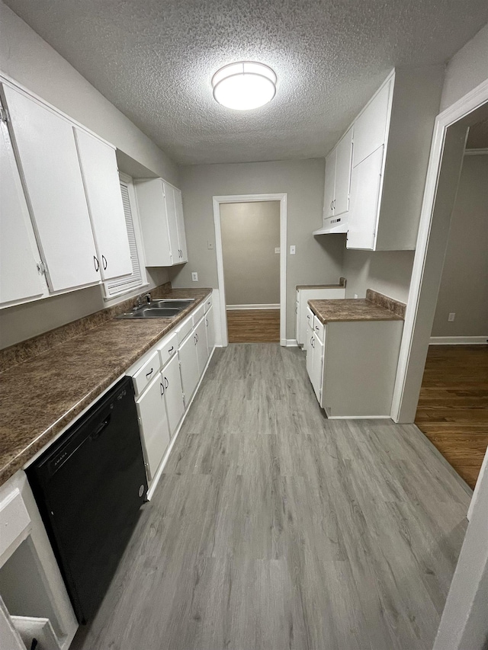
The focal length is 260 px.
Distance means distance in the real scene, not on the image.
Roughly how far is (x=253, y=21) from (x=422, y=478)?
270cm

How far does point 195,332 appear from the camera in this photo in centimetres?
269

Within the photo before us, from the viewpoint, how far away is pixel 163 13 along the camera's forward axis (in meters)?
1.15

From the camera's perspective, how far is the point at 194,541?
136cm

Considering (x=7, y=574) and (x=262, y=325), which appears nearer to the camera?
(x=7, y=574)

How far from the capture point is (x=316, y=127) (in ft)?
7.73

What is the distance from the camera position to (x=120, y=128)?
1.97 metres

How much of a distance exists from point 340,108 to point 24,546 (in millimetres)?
3077

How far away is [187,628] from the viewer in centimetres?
105

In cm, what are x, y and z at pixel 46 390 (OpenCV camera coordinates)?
(-84, 28, 109)

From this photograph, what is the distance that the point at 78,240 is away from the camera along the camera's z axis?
1.40m

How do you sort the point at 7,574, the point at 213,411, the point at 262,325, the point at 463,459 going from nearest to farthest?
1. the point at 7,574
2. the point at 463,459
3. the point at 213,411
4. the point at 262,325

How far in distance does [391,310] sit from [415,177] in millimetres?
997

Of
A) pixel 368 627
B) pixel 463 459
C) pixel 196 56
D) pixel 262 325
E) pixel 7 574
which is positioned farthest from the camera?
pixel 262 325

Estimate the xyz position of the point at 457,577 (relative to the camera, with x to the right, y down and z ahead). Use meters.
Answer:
(0.60, 0.71, 0.72)

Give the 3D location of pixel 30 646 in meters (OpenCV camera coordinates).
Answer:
(-0.69, 1.05, 0.84)

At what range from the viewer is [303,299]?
11.4ft

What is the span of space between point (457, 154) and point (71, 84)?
2.32 m

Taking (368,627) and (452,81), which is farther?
(452,81)

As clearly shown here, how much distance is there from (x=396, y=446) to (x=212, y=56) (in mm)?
2783

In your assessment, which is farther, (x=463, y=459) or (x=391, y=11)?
(x=463, y=459)

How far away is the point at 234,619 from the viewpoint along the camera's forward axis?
108cm

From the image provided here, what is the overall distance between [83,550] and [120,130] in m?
2.57
